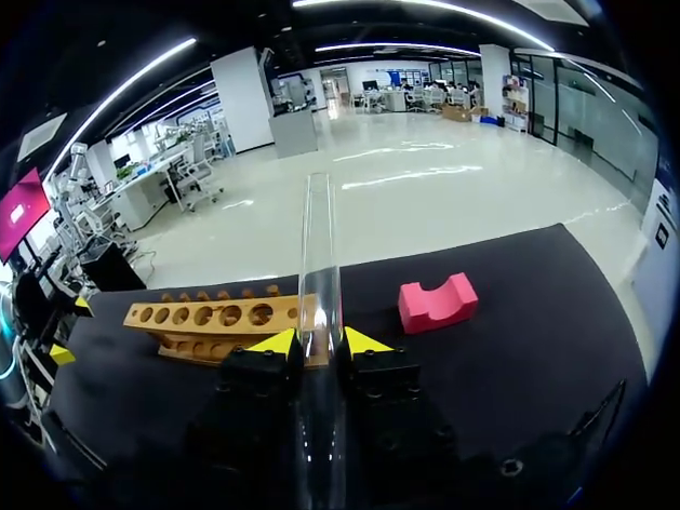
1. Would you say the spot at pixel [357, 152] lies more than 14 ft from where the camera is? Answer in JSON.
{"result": false}
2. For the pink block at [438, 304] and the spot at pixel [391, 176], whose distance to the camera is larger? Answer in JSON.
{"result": "spot at pixel [391, 176]"}
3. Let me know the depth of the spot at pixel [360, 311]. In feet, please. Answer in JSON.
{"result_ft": 0.9}
